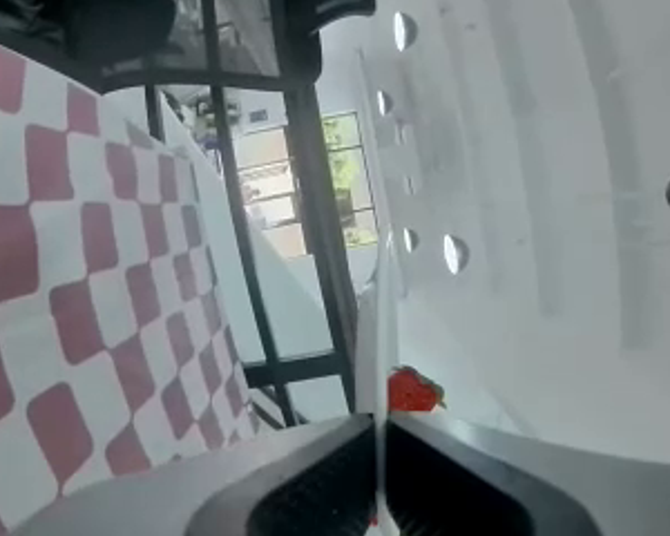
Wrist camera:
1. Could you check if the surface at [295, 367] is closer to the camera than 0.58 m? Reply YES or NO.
NO
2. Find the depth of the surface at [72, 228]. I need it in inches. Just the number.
14.1
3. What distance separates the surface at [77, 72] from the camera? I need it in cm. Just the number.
53.2
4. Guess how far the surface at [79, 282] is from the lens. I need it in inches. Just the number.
14.1
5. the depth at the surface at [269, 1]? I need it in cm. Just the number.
59.5
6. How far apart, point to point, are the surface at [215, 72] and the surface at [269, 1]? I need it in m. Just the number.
0.196
